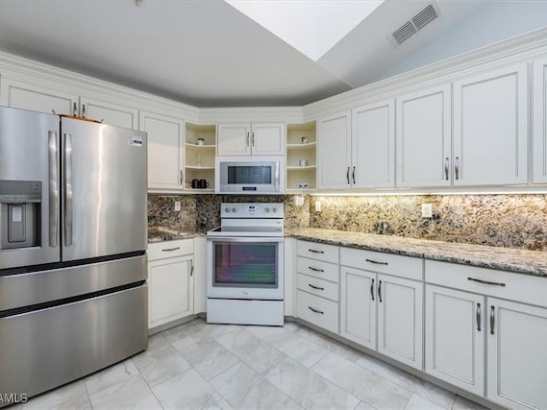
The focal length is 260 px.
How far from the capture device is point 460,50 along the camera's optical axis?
85.4 inches

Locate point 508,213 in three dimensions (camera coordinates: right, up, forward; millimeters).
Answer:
(1718, -64, 1910)

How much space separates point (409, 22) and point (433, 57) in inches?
18.1

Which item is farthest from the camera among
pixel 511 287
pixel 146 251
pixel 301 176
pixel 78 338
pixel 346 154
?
pixel 301 176

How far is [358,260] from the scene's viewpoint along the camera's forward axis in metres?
2.14

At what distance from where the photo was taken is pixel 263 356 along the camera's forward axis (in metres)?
2.08

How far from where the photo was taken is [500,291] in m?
1.49

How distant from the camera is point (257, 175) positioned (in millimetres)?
2868

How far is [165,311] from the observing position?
2.47m

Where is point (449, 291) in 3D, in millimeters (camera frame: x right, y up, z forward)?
(1134, -559, 1675)

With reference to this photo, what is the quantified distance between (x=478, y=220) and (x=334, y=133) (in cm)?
143

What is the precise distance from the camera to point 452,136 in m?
1.91

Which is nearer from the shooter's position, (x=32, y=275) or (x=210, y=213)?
(x=32, y=275)

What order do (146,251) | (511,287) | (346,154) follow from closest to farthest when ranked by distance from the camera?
(511,287), (146,251), (346,154)

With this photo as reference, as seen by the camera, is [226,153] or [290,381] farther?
[226,153]

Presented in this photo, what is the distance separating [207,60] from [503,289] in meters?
2.64

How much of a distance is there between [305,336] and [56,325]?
1.94m

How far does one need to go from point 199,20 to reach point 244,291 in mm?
2303

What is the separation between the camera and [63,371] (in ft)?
5.57

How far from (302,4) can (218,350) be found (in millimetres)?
2859

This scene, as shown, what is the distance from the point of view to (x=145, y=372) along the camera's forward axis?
1893mm

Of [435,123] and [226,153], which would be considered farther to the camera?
[226,153]

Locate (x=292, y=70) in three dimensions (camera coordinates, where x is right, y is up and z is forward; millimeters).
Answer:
(174, 1232, 2352)
